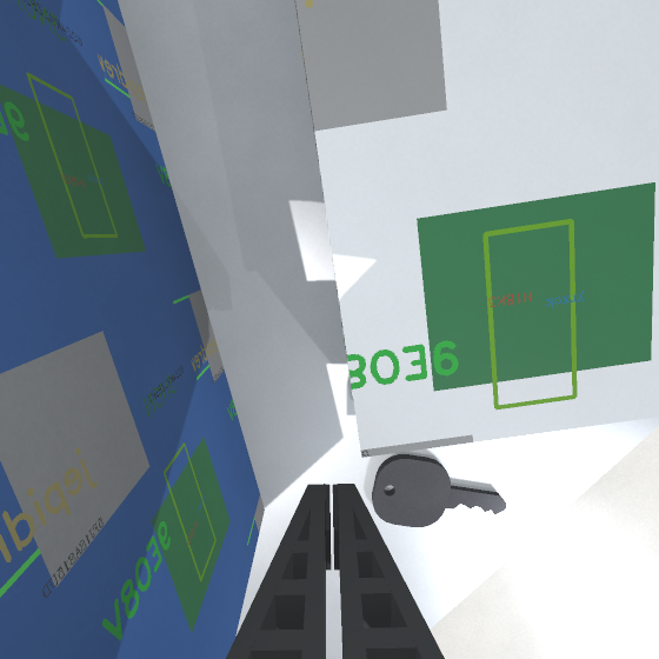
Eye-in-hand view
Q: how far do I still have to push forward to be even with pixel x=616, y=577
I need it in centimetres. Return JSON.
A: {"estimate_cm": 3.9}
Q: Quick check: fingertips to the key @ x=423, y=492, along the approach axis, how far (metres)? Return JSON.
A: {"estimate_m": 0.034}
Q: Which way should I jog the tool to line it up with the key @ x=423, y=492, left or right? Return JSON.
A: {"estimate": "right"}
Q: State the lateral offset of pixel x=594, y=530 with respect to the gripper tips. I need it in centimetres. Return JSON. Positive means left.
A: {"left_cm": -9.6}
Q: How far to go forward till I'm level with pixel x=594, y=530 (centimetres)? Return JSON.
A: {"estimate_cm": 3.9}
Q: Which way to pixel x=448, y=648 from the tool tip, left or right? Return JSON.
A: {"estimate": "right"}
